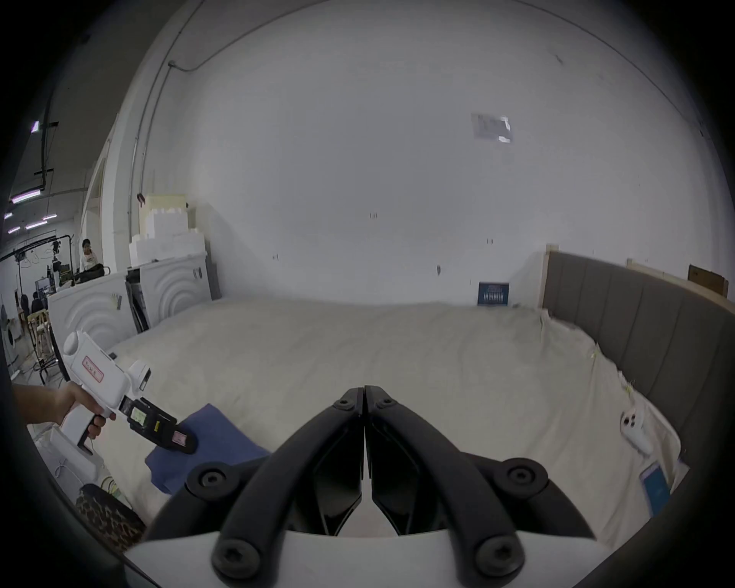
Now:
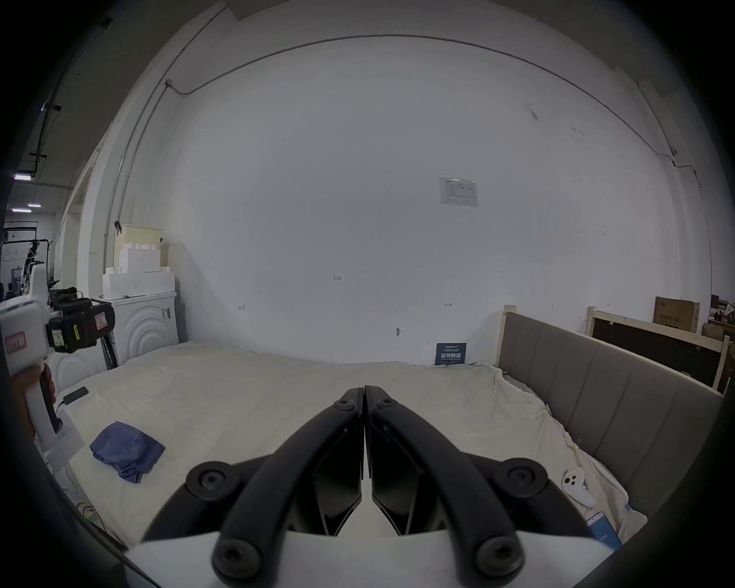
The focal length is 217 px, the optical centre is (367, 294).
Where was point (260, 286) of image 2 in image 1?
[289, 234]
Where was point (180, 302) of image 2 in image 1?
[212, 261]
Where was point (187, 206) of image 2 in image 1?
[210, 170]
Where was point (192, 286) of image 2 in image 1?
[222, 243]
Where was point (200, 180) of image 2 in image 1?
[220, 145]
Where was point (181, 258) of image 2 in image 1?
[208, 219]
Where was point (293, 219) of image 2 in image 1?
[317, 168]
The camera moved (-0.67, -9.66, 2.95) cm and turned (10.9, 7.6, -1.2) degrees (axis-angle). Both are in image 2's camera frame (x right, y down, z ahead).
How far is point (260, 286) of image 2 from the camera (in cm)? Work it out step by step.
In image 1: (289, 234)
Lens distortion: too large to triangulate
Estimated depth ≈ 118.2 cm
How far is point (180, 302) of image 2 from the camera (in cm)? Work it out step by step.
In image 1: (212, 261)
Lens distortion: too large to triangulate
Estimated depth ≈ 128.5 cm
